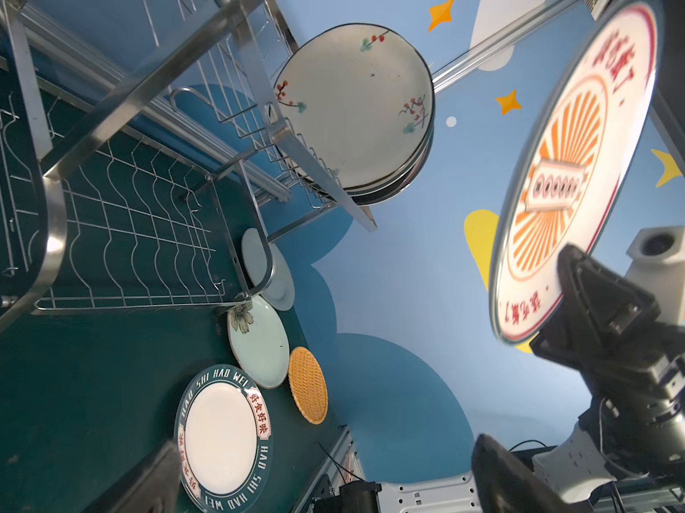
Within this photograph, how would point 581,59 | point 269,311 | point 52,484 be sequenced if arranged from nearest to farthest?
point 581,59
point 52,484
point 269,311

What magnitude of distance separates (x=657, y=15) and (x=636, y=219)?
71.0cm

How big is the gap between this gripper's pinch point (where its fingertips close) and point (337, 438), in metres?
0.77

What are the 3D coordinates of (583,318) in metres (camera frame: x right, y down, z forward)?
(0.185, 0.046, 0.228)

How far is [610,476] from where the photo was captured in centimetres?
34.1

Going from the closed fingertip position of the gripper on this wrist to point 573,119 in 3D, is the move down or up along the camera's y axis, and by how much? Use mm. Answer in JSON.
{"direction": "up", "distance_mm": 125}

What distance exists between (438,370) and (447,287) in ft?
0.70

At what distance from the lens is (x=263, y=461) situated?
1.470 ft

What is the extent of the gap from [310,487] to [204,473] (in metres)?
0.28

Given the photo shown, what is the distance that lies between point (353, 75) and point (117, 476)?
500 millimetres

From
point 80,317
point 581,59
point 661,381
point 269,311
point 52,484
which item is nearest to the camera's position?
point 581,59

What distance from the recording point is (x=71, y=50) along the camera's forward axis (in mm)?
361

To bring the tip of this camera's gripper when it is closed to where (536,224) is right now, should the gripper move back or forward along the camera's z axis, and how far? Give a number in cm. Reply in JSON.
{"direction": "forward", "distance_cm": 9.1}

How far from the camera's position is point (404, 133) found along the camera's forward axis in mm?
346

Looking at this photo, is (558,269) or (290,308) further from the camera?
(290,308)

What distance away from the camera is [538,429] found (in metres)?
0.72

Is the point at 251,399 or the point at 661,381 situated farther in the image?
the point at 251,399

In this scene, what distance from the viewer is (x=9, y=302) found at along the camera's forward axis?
0.20 metres

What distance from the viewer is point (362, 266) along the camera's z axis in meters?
0.84

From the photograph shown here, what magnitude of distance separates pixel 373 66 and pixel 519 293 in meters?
0.30

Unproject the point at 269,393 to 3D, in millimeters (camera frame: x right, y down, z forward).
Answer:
(-149, 261, 558)

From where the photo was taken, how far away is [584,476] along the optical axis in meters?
0.38

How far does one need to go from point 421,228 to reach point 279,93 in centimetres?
53.8

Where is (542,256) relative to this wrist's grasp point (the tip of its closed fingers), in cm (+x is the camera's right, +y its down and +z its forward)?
(13.9, -5.7, 11.0)

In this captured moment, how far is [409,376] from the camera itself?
0.79 metres

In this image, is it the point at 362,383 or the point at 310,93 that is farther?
the point at 362,383

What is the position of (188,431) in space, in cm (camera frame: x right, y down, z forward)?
(-21.0, 22.3, 36.3)
